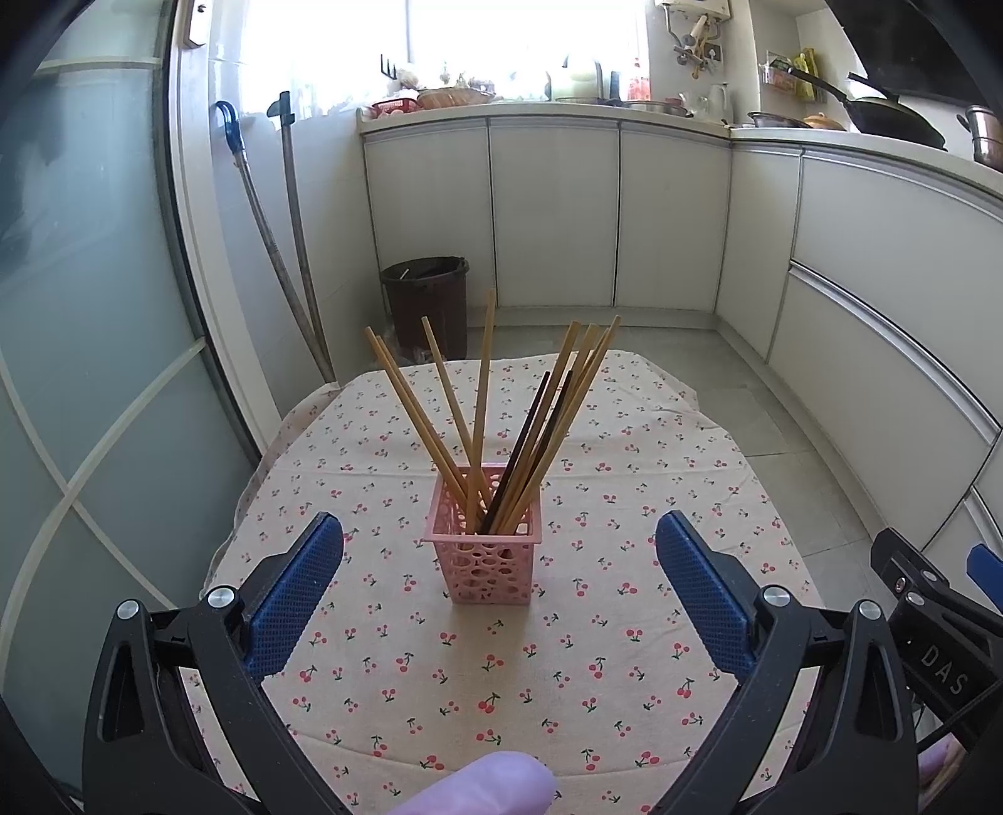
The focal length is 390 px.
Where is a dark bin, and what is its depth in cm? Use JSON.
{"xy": [426, 300], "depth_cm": 98.9}
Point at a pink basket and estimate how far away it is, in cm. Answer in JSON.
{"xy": [481, 551], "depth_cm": 24.7}
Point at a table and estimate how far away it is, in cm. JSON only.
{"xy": [627, 721], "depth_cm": 20.1}
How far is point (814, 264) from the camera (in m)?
0.66
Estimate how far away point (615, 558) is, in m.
0.32
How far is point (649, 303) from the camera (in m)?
1.26
